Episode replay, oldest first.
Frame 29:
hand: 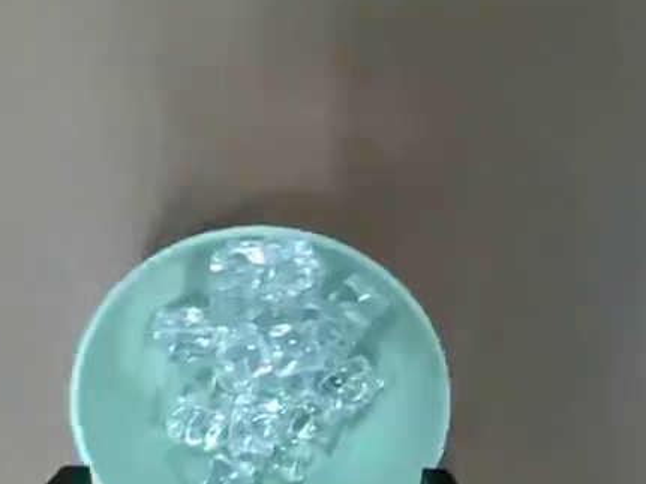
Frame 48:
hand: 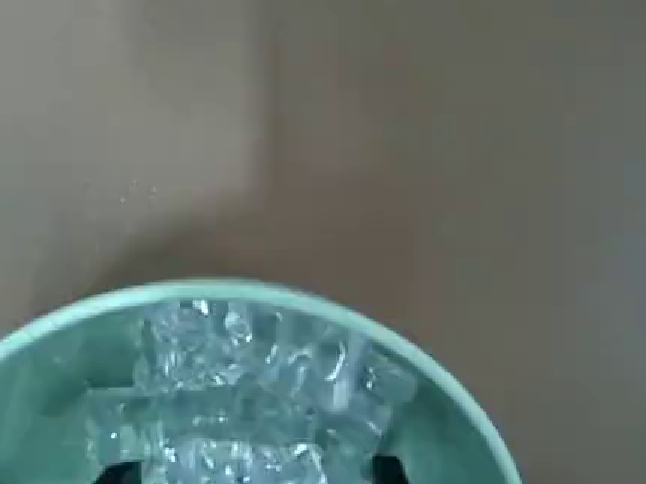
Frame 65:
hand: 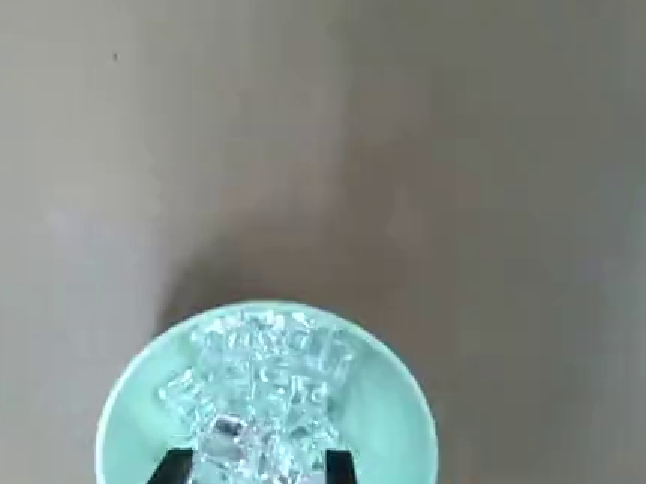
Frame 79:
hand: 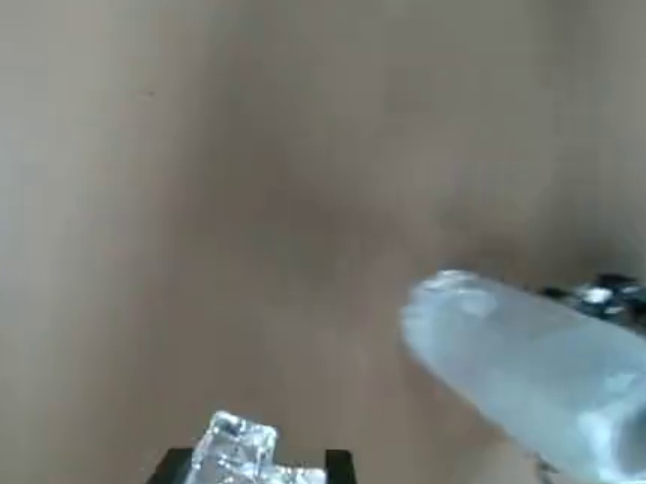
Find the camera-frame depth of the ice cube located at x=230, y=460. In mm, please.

Roughly 141 mm.

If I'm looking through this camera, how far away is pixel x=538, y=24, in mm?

About 498 mm from the camera.

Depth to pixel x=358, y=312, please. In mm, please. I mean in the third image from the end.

Approximately 161 mm.

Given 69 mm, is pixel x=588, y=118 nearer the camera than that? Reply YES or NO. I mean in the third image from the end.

NO

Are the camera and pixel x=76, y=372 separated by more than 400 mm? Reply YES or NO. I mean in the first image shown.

NO

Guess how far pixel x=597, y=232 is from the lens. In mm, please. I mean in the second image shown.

That's 164 mm.

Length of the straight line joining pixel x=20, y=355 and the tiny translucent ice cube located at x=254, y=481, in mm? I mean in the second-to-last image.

They're about 166 mm apart.

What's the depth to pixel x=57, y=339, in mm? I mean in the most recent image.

It's about 429 mm away.

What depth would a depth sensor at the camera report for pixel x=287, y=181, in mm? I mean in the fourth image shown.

Pixel x=287, y=181 sits about 460 mm away.

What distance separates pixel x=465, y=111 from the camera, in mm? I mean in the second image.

155 mm.

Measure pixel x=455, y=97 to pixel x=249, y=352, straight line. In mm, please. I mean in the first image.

It comes to 131 mm.

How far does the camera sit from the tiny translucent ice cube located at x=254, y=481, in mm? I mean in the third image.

About 149 mm.

